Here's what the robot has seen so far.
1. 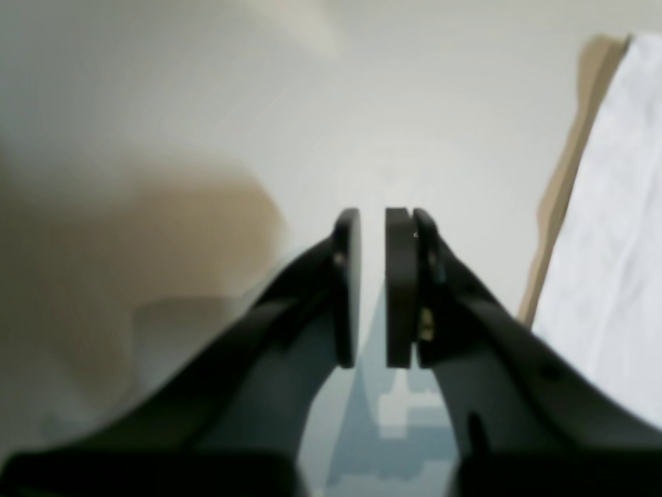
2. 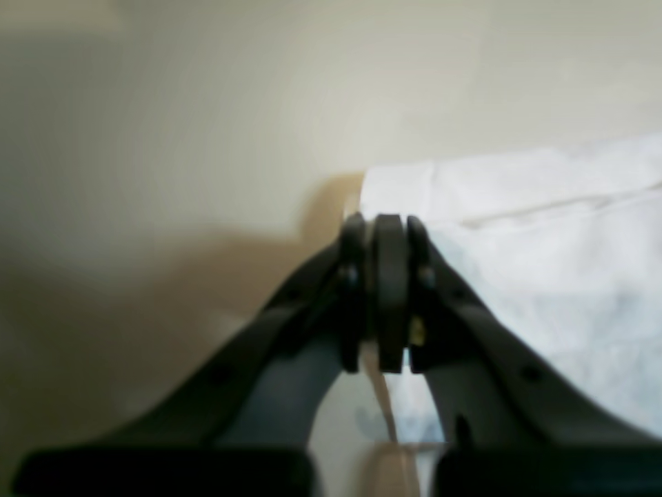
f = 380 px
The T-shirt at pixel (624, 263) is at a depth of thirteen centimetres.
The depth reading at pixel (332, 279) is nine centimetres.
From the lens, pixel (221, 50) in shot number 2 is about twenty centimetres away.
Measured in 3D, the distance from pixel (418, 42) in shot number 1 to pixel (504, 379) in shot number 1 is seventeen centimetres.
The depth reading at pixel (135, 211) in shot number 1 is twenty-one centimetres.
